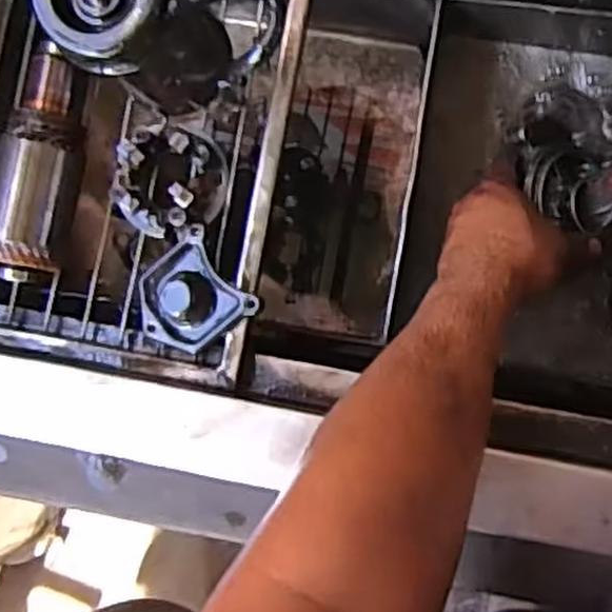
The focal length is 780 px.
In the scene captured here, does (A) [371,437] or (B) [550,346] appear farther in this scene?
(B) [550,346]

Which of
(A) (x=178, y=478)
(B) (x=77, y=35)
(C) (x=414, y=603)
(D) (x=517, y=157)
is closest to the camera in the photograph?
(C) (x=414, y=603)

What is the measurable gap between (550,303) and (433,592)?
0.31 m

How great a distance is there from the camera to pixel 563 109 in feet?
2.00

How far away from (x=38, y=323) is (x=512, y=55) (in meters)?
0.41

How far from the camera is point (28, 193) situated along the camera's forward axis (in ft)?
1.58

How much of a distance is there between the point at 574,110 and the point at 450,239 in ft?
0.60

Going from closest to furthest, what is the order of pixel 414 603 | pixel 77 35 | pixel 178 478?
pixel 414 603 < pixel 77 35 < pixel 178 478

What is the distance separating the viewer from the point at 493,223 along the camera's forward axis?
0.52m

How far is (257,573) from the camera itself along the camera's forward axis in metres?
0.32

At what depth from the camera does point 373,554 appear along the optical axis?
331 millimetres

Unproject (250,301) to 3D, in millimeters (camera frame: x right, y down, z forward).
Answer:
(-33, -3, 487)

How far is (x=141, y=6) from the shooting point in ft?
1.32

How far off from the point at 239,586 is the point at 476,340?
19.0 centimetres

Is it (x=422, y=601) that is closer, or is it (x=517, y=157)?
(x=422, y=601)

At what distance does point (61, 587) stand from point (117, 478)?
107.7 cm

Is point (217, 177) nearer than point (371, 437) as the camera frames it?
No

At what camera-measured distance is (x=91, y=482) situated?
495 mm

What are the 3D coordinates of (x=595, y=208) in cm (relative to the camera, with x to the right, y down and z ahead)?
(22.4, -7.6, 57.8)

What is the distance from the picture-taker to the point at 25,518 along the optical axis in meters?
1.36

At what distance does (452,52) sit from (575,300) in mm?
224

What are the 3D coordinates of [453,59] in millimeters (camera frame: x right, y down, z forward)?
(120, -200, 616)

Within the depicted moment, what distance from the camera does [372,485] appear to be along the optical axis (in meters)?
0.35
